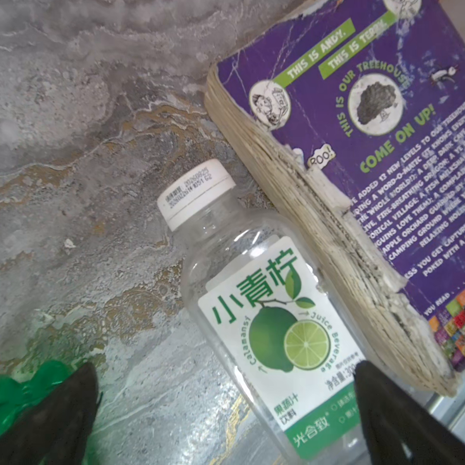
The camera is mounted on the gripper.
Please provide the x, y, z coordinates, in meters, of the worn purple-cover book in a frame centered at the closed fingertips of the gripper and aligned with the camera (x right, y down, z forward).
Answer: 0.070, -0.121, 0.039
What are the camera-frame x, y, z coordinates of the lime-juice bottle, in meters? The axes are x right, y down, z forward.
Answer: 0.021, 0.040, 0.124
